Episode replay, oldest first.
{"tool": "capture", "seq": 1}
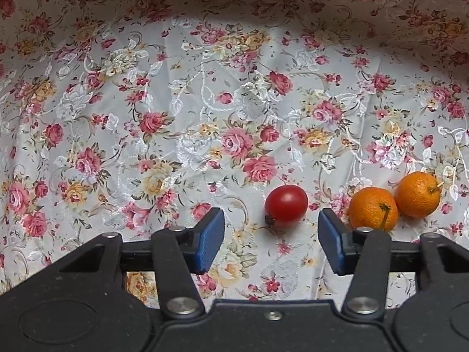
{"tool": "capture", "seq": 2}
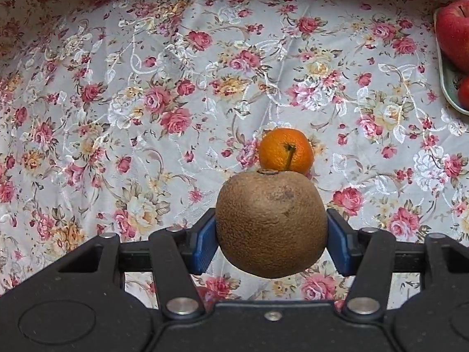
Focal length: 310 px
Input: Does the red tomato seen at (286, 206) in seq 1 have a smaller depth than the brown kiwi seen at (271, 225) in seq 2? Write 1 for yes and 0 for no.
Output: 0
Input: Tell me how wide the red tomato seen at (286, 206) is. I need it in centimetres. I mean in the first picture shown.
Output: 3.4 cm.
